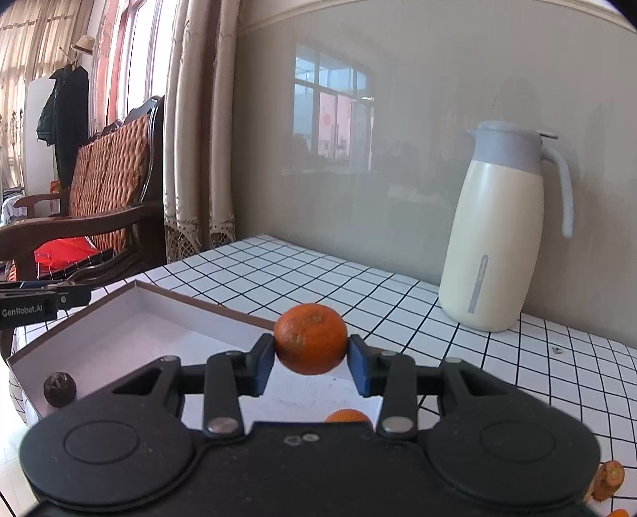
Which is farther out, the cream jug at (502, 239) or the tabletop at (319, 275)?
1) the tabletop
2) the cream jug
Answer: 1)
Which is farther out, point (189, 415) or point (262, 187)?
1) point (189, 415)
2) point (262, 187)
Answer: 2)
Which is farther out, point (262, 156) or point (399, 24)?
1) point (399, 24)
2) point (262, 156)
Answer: 2)
